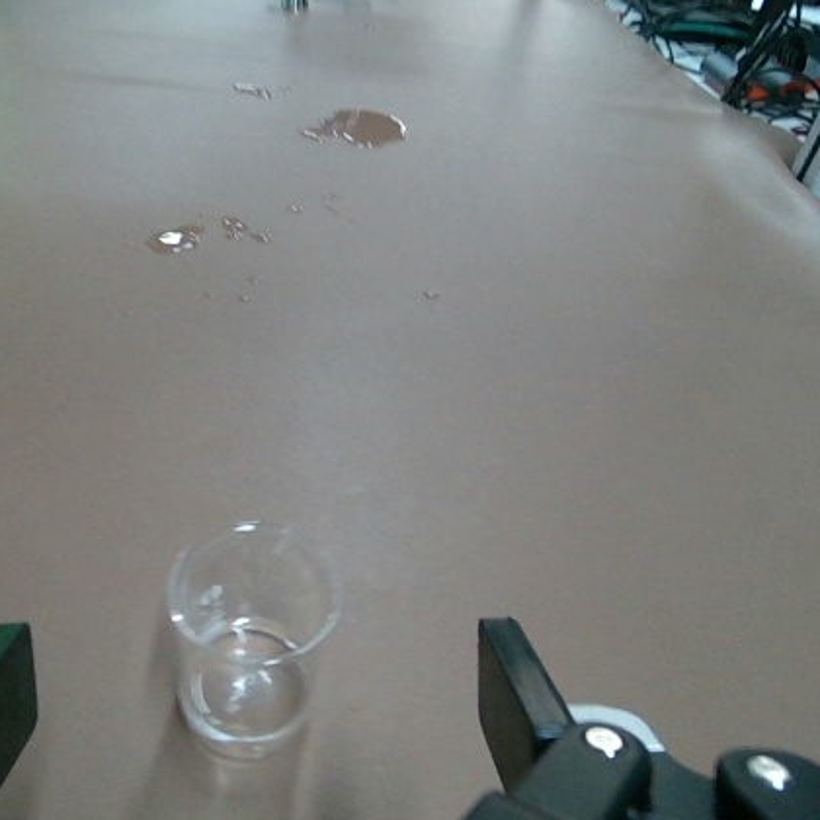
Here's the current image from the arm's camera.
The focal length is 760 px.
| lateral and vertical end effector move to the cup at (246, 637) (mm) | left 10; down 53 |
| tool tip to the cup at (246, 637) along axis (mm) | 100 |
